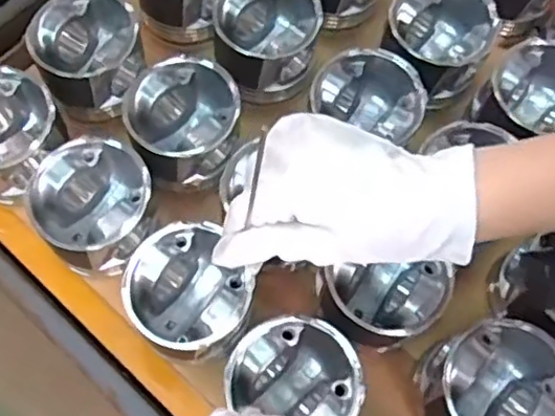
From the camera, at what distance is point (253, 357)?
1.495 feet

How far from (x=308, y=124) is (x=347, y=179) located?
45 mm

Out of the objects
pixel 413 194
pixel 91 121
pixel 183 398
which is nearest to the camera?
pixel 413 194

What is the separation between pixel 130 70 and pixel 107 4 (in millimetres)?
62

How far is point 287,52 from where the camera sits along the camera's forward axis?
0.55m

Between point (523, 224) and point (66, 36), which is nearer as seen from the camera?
point (523, 224)

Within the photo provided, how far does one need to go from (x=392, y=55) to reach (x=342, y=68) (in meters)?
0.04

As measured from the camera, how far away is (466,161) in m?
0.35

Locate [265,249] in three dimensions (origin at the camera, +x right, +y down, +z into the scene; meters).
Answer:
(-0.007, 0.023, 0.361)

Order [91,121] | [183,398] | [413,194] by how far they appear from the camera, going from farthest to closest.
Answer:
[91,121] → [183,398] → [413,194]

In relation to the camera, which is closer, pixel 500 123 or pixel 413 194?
pixel 413 194

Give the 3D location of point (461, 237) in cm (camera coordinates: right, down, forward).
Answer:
(9.7, 1.5, 34.9)

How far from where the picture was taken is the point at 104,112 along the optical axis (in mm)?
576

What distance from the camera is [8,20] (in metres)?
0.63

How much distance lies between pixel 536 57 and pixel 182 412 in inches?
16.54

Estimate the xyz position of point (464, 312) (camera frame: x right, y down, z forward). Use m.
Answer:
(0.155, 0.087, 0.550)

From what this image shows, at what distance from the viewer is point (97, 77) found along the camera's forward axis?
0.53 meters

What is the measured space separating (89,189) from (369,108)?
254mm

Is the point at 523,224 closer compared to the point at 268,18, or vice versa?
the point at 523,224

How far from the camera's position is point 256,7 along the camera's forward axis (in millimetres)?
581

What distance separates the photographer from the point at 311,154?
0.35 m

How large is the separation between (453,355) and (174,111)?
11.65 inches

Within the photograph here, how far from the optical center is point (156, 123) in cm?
54.9
